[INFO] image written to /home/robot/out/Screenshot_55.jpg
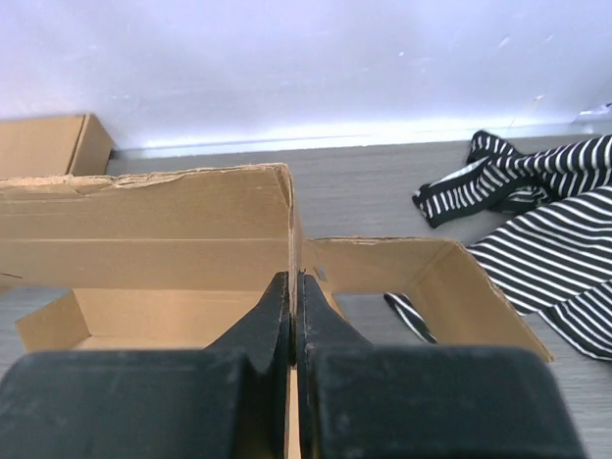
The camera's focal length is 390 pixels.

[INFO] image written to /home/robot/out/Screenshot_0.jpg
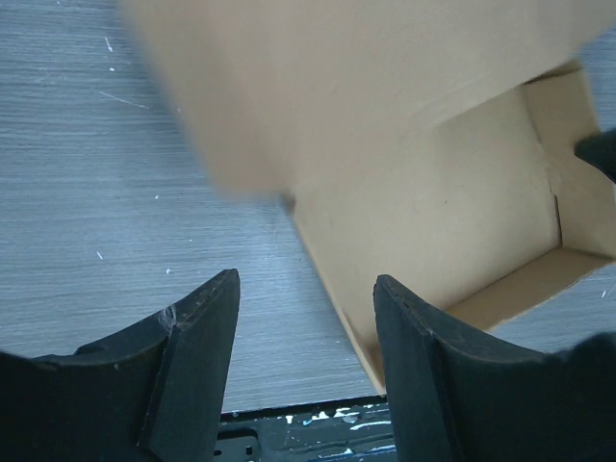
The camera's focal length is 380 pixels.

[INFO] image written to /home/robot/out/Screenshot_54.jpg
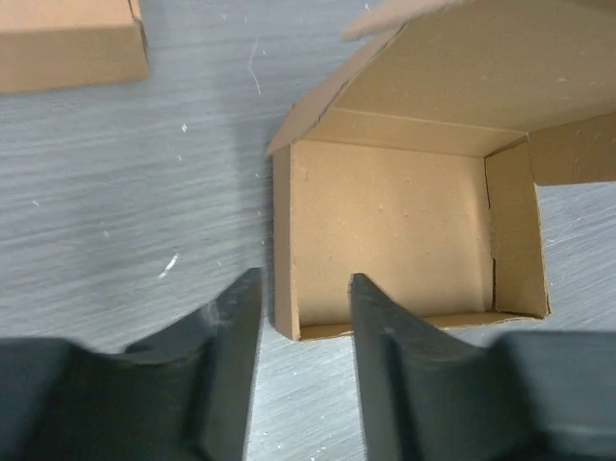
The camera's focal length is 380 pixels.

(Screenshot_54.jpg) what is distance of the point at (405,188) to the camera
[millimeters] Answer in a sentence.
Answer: It's about 395 millimetres away.
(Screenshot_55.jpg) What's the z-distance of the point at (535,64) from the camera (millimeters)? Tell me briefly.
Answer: 421 millimetres.
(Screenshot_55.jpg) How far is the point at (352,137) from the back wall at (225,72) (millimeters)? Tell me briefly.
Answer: ~180 millimetres
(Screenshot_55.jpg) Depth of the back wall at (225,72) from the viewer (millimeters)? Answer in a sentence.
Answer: I'd say 436 millimetres.
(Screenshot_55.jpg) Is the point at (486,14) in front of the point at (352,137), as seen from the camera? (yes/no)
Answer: yes
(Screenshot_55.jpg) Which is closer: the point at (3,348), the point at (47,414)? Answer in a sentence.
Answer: The point at (47,414) is in front.
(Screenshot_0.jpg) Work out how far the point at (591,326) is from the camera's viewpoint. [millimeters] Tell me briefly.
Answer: Around 434 millimetres.
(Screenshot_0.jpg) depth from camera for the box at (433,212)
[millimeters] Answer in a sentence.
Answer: I'd estimate 360 millimetres.
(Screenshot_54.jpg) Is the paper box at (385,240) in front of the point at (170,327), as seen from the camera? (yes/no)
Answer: no
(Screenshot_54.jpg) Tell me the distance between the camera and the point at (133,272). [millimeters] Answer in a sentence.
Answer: It's roughly 308 millimetres from the lens.
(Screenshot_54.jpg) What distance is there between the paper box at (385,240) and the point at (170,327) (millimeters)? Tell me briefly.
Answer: Around 314 millimetres.
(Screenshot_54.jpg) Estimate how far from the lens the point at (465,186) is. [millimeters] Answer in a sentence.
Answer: Its depth is about 423 millimetres.
